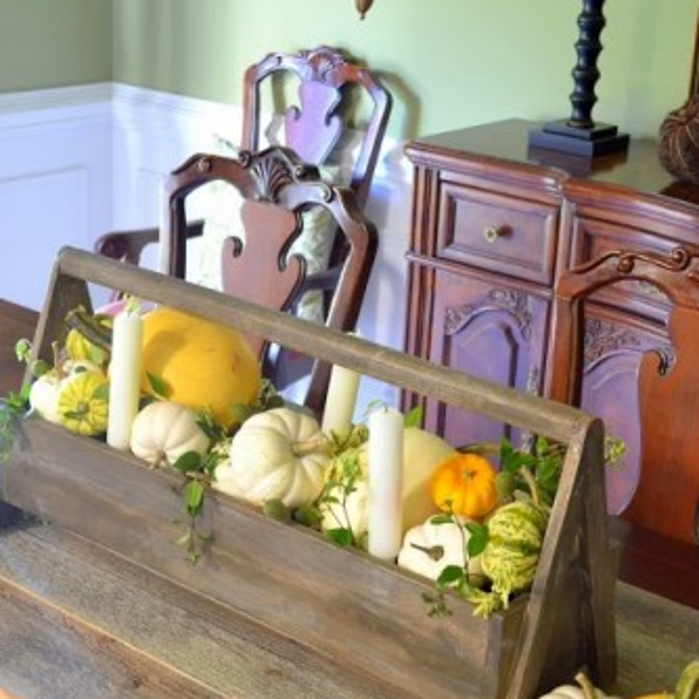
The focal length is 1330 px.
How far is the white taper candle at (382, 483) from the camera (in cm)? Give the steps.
Edge pixels: (385, 407), (383, 560)
Physical size ≈ 12.1 cm
Size in pixels = sqrt((385 - 383)^2 + (560 - 407)^2) = 153 px
Distance = focal length * physical size / size in pixels = 1330 * 12.1 / 153 = 105.2 cm
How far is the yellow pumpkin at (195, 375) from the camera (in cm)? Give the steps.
Edge pixels: (144, 314), (238, 423)
Physical size ≈ 13.5 cm
Size in pixels = sqrt((238 - 144)^2 + (423 - 314)^2) = 144 px
Distance = focal length * physical size / size in pixels = 1330 * 13.5 / 144 = 124.7 cm
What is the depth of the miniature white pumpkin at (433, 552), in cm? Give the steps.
Edge pixels: (397, 556), (476, 556)
Physical size ≈ 6.2 cm
Size in pixels = 476 - 397 = 79 px
Distance = focal length * physical size / size in pixels = 1330 * 6.2 / 79 = 104.4 cm
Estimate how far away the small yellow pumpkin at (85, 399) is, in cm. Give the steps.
Edge pixels: (83, 369), (83, 435)
Physical size ≈ 6.3 cm
Size in pixels = 435 - 369 = 66 px
Distance = focal length * physical size / size in pixels = 1330 * 6.3 / 66 = 127.0 cm
